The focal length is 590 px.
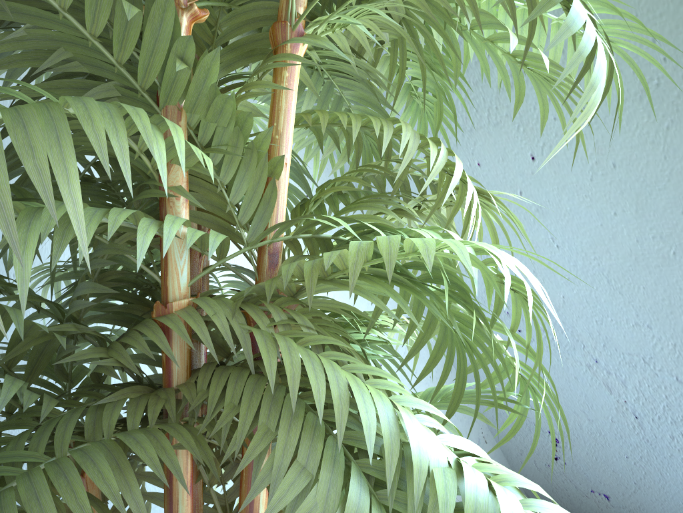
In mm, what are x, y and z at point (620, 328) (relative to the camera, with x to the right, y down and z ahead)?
(724, 188, 1533)

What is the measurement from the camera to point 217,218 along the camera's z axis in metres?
0.55

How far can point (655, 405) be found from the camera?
5.30 feet

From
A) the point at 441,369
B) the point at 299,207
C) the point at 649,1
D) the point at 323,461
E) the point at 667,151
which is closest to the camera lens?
the point at 323,461

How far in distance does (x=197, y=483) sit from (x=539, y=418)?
0.38 meters

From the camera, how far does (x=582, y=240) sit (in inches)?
56.9

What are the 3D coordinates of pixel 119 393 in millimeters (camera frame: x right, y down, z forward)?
(-178, 110, 475)

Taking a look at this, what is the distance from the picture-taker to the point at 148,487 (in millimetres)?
1573

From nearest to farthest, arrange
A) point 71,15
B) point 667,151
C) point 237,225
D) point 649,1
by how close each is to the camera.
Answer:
point 71,15, point 237,225, point 649,1, point 667,151

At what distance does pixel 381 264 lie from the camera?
0.61 metres

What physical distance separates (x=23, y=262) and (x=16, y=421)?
0.57ft

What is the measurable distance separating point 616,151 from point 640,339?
54cm

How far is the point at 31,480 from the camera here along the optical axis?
1.16 feet

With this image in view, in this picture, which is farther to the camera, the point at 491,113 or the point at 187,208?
the point at 491,113

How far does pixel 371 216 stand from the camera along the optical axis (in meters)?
0.64

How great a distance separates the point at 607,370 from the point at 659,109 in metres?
0.82

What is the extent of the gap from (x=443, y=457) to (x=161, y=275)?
27 centimetres

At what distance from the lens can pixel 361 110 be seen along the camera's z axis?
79 centimetres

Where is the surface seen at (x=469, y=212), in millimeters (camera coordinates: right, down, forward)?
(138, -47, 638)

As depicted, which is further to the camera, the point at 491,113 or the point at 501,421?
the point at 501,421

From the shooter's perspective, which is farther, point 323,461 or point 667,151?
point 667,151

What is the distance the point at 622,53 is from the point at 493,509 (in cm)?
59

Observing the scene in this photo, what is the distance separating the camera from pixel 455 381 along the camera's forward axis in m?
0.61
